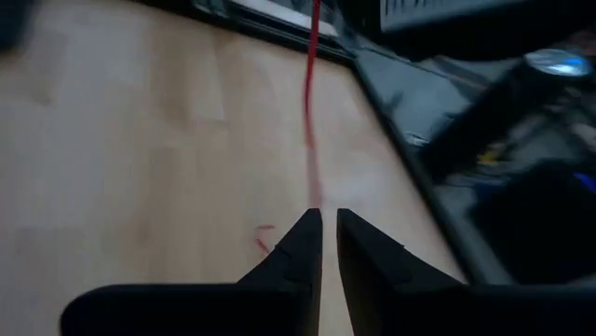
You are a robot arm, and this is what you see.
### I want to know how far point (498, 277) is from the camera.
I'd estimate 1.801 m.

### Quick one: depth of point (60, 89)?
The camera is 0.305 m from point (60, 89).

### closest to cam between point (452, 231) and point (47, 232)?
I'd say point (47, 232).

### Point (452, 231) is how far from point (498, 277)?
approx 1.760 m

